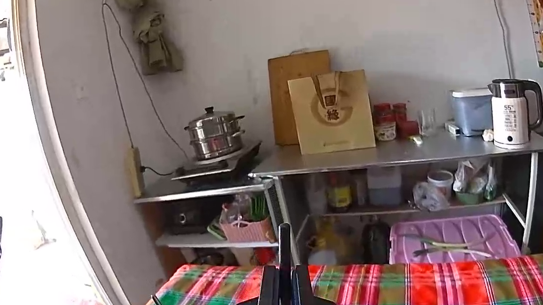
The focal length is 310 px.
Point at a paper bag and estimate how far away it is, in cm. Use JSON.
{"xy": [329, 104], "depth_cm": 116.7}
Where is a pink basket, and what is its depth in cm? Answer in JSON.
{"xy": [240, 231], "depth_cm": 128.2}
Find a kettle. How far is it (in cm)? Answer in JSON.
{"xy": [510, 104], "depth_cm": 79.3}
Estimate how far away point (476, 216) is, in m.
1.221
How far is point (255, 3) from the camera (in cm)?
132.6
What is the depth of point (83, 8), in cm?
102.1
